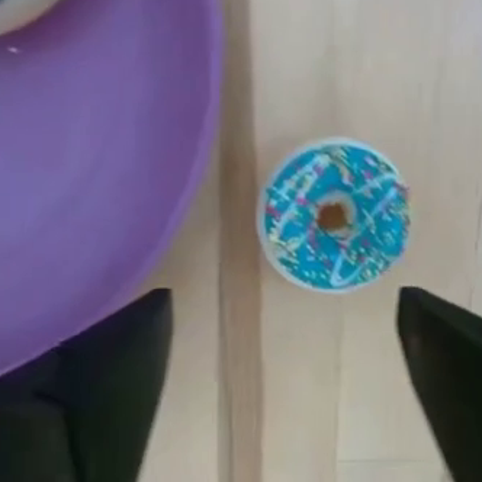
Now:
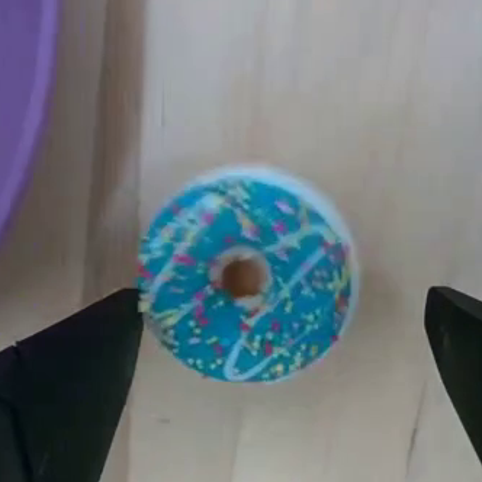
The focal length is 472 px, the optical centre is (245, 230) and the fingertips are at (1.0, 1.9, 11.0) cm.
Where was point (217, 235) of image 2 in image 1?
[324, 183]
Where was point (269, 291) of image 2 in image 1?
[355, 222]
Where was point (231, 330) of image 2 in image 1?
[333, 249]
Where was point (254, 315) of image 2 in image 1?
[348, 238]
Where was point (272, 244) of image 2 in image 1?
[362, 187]
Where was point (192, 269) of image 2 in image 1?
[306, 209]
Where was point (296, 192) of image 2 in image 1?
[374, 152]
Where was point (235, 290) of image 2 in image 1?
[327, 227]
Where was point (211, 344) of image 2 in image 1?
[322, 260]
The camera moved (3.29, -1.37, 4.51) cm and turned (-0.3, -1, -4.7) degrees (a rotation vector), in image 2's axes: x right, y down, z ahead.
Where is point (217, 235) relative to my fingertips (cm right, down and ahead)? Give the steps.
Match in image 1: (324, 183)
Lens distortion: small
Without the rotation = (324, 183) rotated by (0.3, 1, 4.7) degrees = (336, 187)
Parallax in x = 336 - 217 = 119 px
Pixels from centre = 336 - 245 = 91 px
Depth = (focal length * move right - pixels from centre * move ahead) / parallax = (472 * 3.29 - 91 * 4.51) / 119 = (1552.88 - 410.41) / 119 = 1142.47 / 119 = 9.6 cm
Right of the camera = (x - centre x) * depth / focal length = (217 - 245) * 9.6 / 472 = -0.6 cm
Down from the camera = (y - centre y) * depth / focal length = (235 - 230) * 9.6 / 472 = 0.1 cm
Offset = (right, down, depth) - fingertips = (-0.6, 0.1, 9.6) - (1.0, 1.9, 11.0) = (-1.6, -1.8, -1.4) cm
Between the fingers? no
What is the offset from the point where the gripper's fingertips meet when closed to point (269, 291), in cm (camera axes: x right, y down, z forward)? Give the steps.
Match in image 1: (355, 222)
Lens distortion: small
Without the rotation = (355, 222) rotated by (0.3, 1, 4.7) degrees = (364, 229)
Parallax in x = 364 - 269 = 95 px
Pixels from centre = 364 - 245 = 119 px
Depth = (focal length * move right - pixels from centre * move ahead) / parallax = (472 * 3.29 - 119 * 4.51) / 95 = (1552.88 - 536.69) / 95 = 1016.19 / 95 = 10.7 cm
Right of the camera = (x - centre x) * depth / focal length = (269 - 245) * 10.7 / 472 = 0.5 cm
Down from the camera = (y - centre y) * depth / focal length = (291 - 230) * 10.7 / 472 = 1.4 cm
Offset = (right, down, depth) - fingertips = (0.5, 1.4, 10.7) - (1.0, 1.9, 11.0) = (-0.5, -0.5, -0.3) cm
Between the fingers? yes
